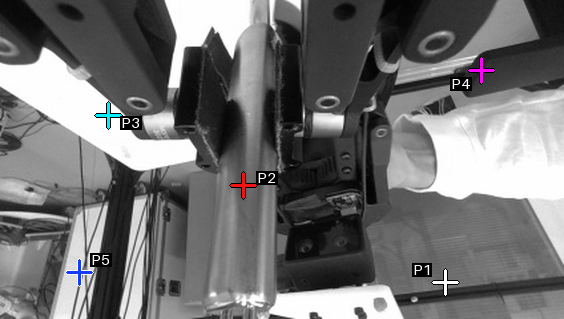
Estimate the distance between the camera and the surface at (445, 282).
160.2 cm
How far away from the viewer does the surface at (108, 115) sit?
50.8 cm
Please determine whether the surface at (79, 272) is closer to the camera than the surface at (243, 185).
no
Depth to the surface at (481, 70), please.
40.4 cm
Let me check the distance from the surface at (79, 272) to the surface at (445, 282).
244.3 cm
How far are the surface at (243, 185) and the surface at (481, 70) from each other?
45.6 cm
